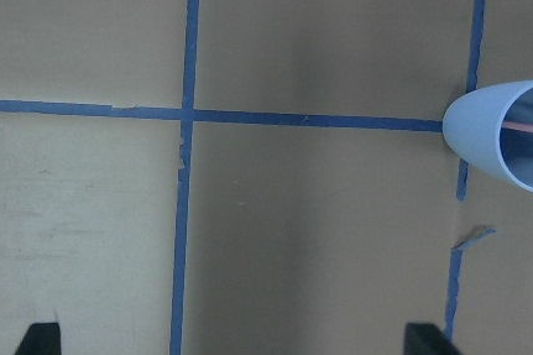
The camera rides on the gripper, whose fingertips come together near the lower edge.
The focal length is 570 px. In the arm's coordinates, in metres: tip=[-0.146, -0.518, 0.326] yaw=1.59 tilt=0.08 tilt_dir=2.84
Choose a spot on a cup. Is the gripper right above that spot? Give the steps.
Cup: pixel (515, 137)
Where the gripper would land: (192, 184)
Error right in the image ≈ 0.270 m
Error up in the image ≈ 0.034 m
Image right, in the arm's axes = (cos(yaw), sin(yaw)) = (cos(1.59), sin(1.59)) = (-0.019, 1.000)
Image up, in the arm's axes = (-sin(yaw), cos(yaw)) = (-1.000, -0.019)
Move = error right × image right + error up × image up = 0.270 × (-0.019, 1.000) + 0.034 × (-1.000, -0.019) = (-0.039, 0.269) m
New position = tip + move = (-0.146, -0.518) + (-0.039, 0.269) = (-0.185, -0.249) m
Length of the move = √((-0.039)² + 0.269²) = 0.272 m
Lined up (within 0.02 m)? 0.272 ≥ 0.02, so no
